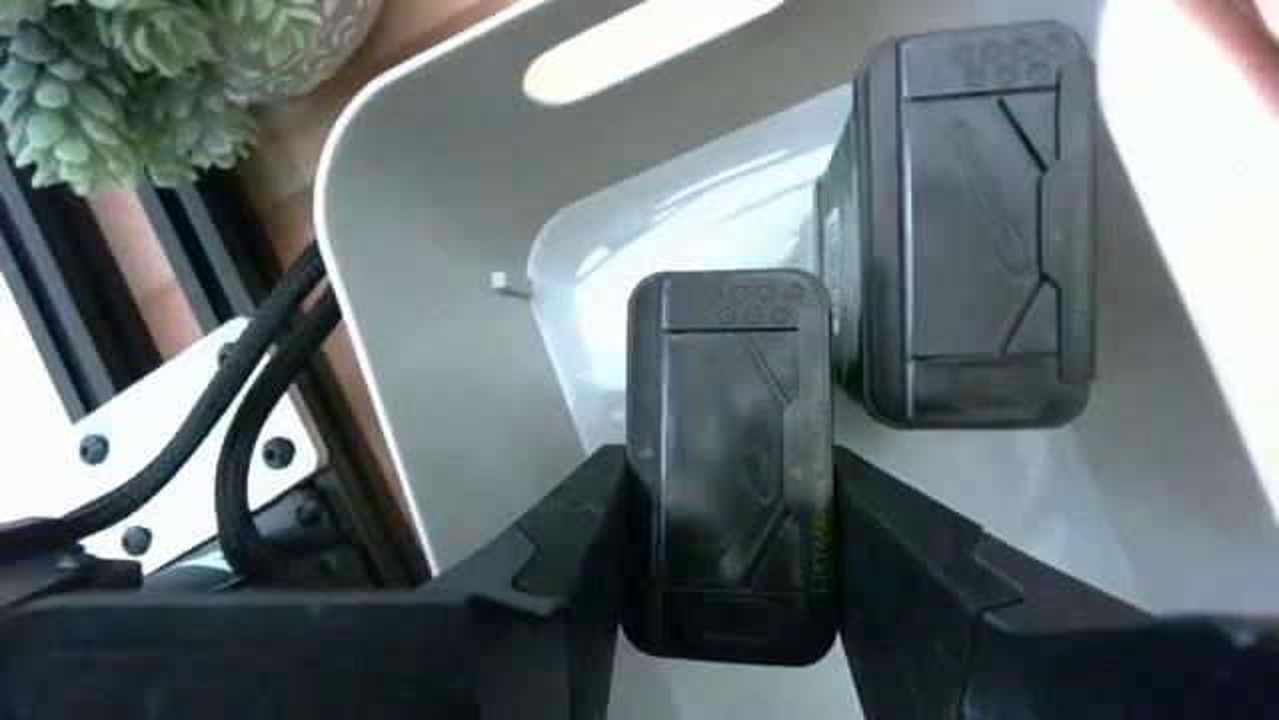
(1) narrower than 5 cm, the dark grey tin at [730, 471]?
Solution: yes
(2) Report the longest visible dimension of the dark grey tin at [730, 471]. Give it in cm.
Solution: 6 cm
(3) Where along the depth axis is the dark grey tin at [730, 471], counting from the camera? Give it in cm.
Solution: 9 cm
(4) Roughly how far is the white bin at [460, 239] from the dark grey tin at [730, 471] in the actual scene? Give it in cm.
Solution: 10 cm
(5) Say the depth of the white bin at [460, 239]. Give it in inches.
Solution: 6 in
